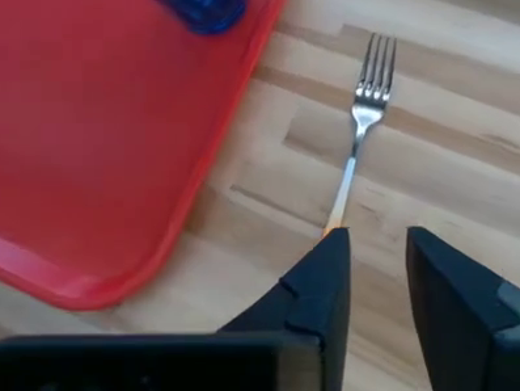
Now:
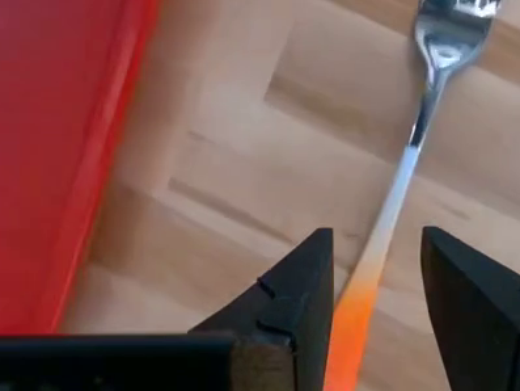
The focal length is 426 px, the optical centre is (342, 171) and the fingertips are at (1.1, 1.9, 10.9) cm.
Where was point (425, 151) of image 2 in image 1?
[358, 163]
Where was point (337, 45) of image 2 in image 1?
[316, 118]
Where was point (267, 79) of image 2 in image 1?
[284, 134]
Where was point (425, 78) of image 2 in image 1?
[356, 130]
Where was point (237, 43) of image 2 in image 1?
[270, 119]
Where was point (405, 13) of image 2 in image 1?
[347, 104]
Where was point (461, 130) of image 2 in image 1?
[376, 153]
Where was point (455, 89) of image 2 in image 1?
[371, 135]
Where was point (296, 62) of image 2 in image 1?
[298, 126]
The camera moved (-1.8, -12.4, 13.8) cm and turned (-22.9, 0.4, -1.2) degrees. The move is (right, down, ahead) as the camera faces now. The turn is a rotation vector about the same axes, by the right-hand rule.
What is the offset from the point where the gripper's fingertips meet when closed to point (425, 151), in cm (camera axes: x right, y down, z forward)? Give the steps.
Same point in image 1: (358, 163)
Lens distortion: small
With the camera's turn undone = (358, 163) rotated by (22.9, -0.4, 1.2) degrees = (358, -18)
Disparity in y = -18 − 151 = -169 px
Pixels from centre = -18 − 171 = -189 px
Depth = (focal length × move down − pixels from centre × move ahead) ÷ disparity = (426 × (-12.4) − (-189) × 13.8) ÷ (-169) = (-5282.4 − (-2608.2)) ÷ (-169) = -2674.2 ÷ (-169) = 15.8 cm
Right of the camera = (x − centre x) × depth ÷ focal length = (425 − 342) × 15.8 ÷ 426 = 3.1 cm
Down from the camera = (y − centre y) × depth ÷ focal length = (151 − 171) × 15.8 ÷ 426 = -0.7 cm
Offset = (right, down, depth) − fingertips = (3.1, -0.7, 15.8) − (1.1, 1.9, 10.9) = (2.0, -2.6, 4.9) cm
Between the fingers? no
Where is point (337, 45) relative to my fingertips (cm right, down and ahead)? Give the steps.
Same point in image 1: (316, 118)
Lens distortion: small
With the camera's turn undone = (316, 118) rotated by (22.9, -0.4, 1.2) degrees = (312, -76)
Disparity in y = -76 − 45 = -121 px
Pixels from centre = -76 − 171 = -247 px
Depth = (focal length × move down − pixels from centre × move ahead) ÷ disparity = (426 × (-12.4) − (-247) × 13.8) ÷ (-121) = (-5282.4 − (-3408.6)) ÷ (-121) = -1873.8 ÷ (-121) = 15.5 cm
Right of the camera = (x − centre x) × depth ÷ focal length = (337 − 342) × 15.5 ÷ 426 = -0.2 cm
Down from the camera = (y − centre y) × depth ÷ focal length = (45 − 171) × 15.5 ÷ 426 = -4.6 cm
Offset = (right, down, depth) − fingertips = (-0.2, -4.6, 15.5) − (1.1, 1.9, 10.9) = (-1.3, -6.5, 4.6) cm
Between the fingers? no
